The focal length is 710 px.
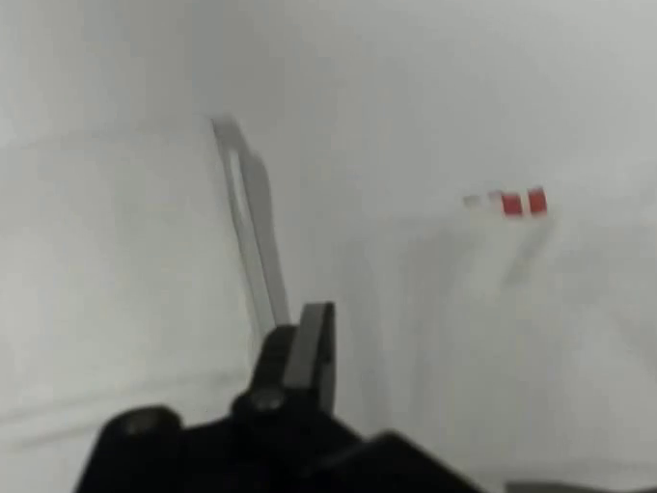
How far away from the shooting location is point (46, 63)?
1.294 ft

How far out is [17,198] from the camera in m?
0.390

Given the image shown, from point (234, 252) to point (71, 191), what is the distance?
0.089 m

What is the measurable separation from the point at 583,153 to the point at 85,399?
306mm

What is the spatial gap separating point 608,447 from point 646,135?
0.178 metres

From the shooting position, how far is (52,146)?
0.391 metres

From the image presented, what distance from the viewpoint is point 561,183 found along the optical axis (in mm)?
386

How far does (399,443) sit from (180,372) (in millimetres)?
308

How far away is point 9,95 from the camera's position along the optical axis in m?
0.398

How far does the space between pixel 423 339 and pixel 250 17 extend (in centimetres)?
19.9

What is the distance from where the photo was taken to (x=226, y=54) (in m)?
0.390

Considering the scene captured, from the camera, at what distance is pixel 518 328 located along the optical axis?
390mm

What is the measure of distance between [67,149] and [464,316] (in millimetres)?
232

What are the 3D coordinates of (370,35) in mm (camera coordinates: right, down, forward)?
(24, -115, 386)

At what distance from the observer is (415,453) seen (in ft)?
0.312

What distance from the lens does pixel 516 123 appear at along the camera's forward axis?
15.31 inches

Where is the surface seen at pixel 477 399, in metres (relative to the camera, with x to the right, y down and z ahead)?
(0.084, 0.087, 0.395)

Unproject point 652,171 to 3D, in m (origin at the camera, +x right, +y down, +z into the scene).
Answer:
(0.180, -0.042, 0.377)
